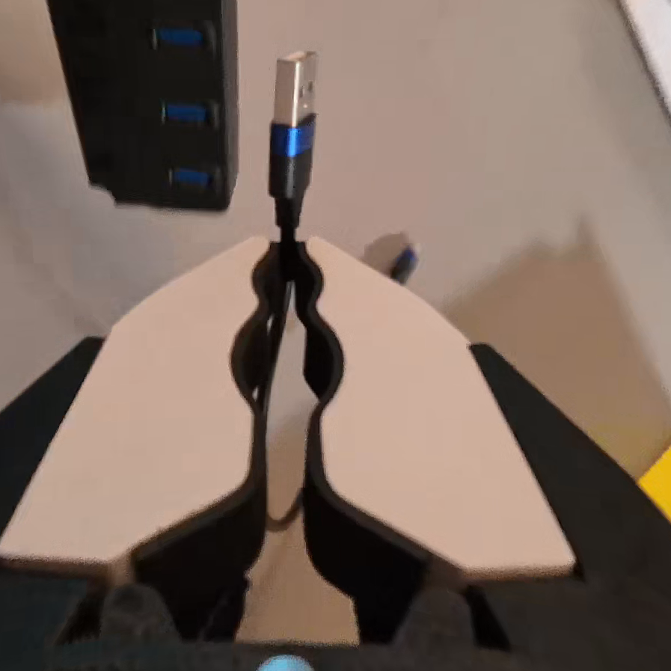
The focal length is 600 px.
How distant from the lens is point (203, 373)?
0.292 ft

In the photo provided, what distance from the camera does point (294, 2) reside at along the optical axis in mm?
266

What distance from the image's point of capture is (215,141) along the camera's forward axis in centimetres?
16.8

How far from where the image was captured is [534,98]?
33.5 centimetres

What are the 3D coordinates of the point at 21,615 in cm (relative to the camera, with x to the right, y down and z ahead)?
(-3.1, 2.7, 6.0)

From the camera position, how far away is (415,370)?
0.09m

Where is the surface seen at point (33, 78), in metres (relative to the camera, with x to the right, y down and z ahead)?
(-0.116, -0.100, 0.213)

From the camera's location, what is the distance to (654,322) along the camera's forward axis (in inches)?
14.68

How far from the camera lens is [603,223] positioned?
356 mm

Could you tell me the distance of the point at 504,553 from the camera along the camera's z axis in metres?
0.07

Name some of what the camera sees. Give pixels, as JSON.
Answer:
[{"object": "thin black USB cable", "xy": [291, 174]}]
